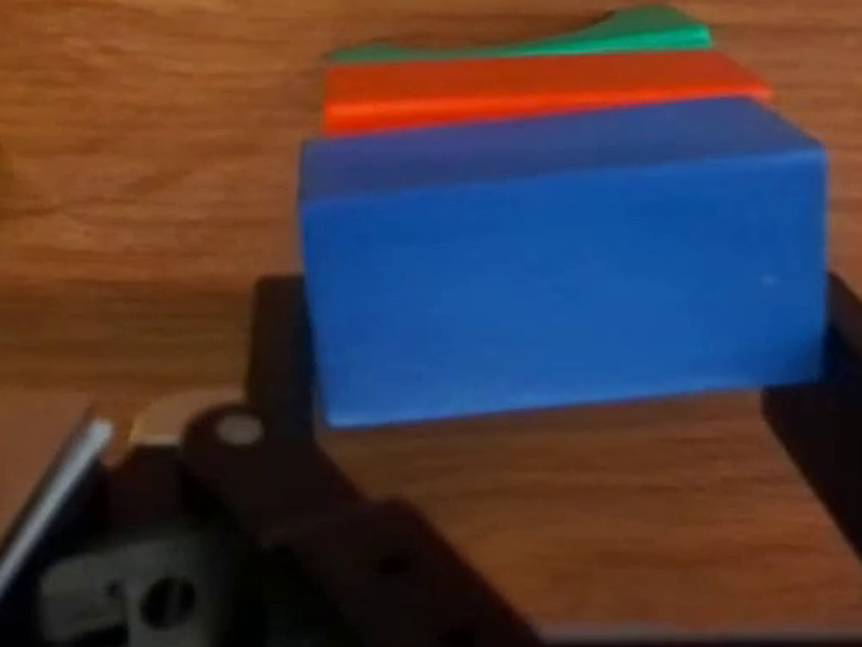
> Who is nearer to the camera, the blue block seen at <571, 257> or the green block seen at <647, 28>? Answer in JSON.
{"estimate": "blue block"}
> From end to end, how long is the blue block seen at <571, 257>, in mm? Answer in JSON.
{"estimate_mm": 61}
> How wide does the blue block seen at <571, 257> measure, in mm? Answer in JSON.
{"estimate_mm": 38}
